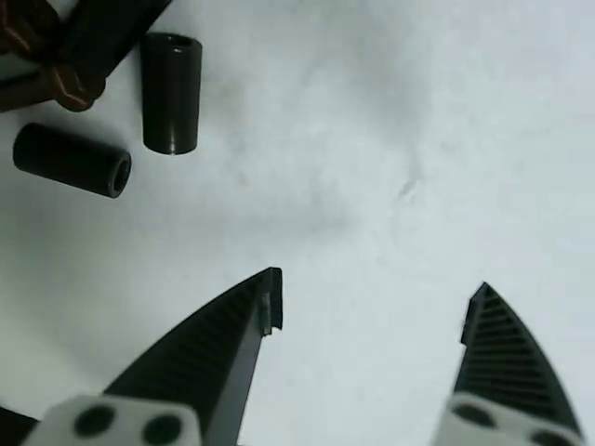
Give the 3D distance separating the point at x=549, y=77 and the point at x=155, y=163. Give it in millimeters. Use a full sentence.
Measured in 3D, the distance from the point at x=549, y=77 to the point at x=155, y=163 is 134 millimeters.
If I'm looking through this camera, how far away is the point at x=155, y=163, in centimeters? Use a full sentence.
The z-distance from the camera to the point at x=155, y=163 is 15 centimeters.
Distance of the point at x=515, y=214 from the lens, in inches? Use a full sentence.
The point at x=515, y=214 has a depth from the camera of 6 inches.
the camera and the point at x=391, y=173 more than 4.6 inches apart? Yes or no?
Yes.
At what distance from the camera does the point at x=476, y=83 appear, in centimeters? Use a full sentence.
In camera coordinates, the point at x=476, y=83 has a depth of 13 centimeters.
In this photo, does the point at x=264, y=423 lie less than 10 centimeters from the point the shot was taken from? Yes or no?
No.
